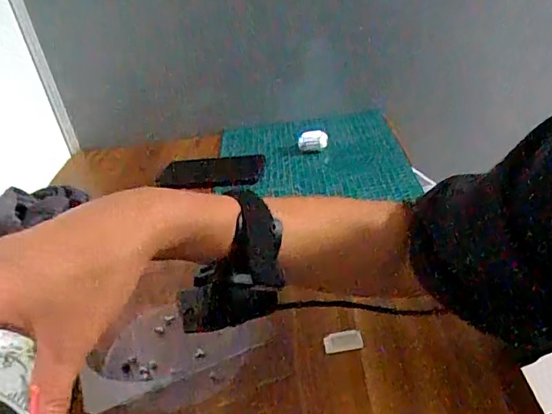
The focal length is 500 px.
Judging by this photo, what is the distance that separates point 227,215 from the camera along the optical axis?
329 mm

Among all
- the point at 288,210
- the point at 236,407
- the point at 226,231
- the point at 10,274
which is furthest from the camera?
the point at 236,407

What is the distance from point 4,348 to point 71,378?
0.036 m

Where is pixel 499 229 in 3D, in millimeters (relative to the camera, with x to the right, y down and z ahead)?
(172, 17, 371)

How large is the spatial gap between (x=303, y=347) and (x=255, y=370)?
0.048 meters

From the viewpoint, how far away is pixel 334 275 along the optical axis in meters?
0.402

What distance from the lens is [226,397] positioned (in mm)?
441

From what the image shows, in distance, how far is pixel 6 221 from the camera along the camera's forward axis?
0.691m

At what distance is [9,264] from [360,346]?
31.3cm

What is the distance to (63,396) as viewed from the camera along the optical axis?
27.0 centimetres

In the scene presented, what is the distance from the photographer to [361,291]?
420mm

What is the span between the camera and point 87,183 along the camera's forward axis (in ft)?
3.281

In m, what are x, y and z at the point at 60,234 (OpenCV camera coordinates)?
(-0.118, 0.015, 0.282)

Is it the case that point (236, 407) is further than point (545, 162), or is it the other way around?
point (236, 407)

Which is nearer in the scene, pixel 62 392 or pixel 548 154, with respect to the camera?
pixel 62 392

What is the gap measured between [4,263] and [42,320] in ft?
0.112

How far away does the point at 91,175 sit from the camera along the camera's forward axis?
981 millimetres

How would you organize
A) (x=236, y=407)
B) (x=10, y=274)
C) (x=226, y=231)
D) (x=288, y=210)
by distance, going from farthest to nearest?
1. (x=236, y=407)
2. (x=288, y=210)
3. (x=226, y=231)
4. (x=10, y=274)

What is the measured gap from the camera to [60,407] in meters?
0.269

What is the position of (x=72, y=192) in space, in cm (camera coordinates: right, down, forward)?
(-31.4, -2.3, 79.4)

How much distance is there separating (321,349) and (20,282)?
28.8 centimetres
